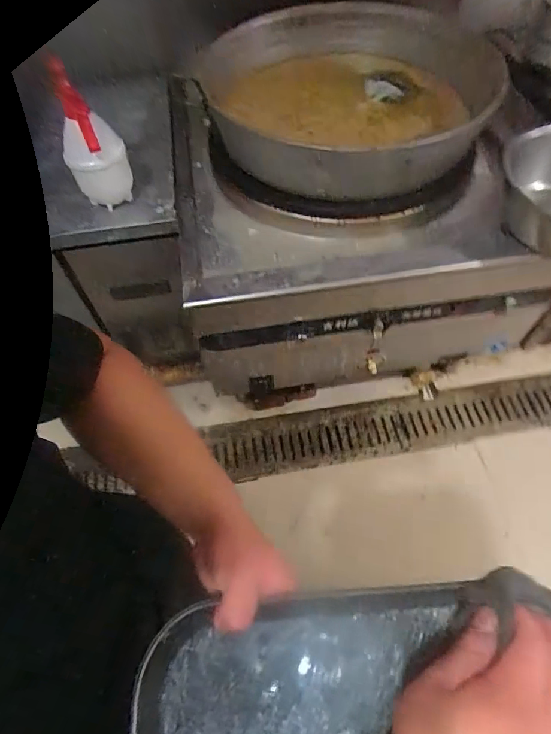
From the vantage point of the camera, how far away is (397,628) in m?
0.338

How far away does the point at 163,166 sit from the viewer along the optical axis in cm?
109.4

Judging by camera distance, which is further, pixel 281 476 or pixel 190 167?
pixel 281 476

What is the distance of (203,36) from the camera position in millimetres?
1017

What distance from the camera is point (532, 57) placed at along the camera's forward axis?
1.087m

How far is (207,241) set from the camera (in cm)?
104.7

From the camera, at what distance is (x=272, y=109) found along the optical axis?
1149mm

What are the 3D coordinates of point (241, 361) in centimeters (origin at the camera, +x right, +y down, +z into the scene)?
(-9.4, -1.6, 119.8)

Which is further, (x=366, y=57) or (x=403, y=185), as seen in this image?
(x=366, y=57)

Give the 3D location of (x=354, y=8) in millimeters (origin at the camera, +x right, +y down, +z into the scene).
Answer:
(189, -854, 1027)

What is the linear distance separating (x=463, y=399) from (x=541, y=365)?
14.49 inches

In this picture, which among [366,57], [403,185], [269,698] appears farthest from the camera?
[366,57]

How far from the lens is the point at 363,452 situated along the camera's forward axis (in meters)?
1.576

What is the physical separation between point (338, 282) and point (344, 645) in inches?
29.81

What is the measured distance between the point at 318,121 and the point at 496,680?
1.175 meters

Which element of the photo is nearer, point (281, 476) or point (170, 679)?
point (170, 679)

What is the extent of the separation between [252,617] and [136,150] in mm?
1091

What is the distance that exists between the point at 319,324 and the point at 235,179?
417 millimetres

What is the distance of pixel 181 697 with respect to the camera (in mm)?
339

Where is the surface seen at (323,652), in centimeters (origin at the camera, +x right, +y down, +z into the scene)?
(3.7, 22.2, 33.5)

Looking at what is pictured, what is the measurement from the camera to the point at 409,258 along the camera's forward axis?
104.7 centimetres

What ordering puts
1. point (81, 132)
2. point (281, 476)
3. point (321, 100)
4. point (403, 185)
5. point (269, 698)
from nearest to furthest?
point (269, 698), point (81, 132), point (403, 185), point (321, 100), point (281, 476)

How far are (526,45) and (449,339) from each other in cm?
79.4
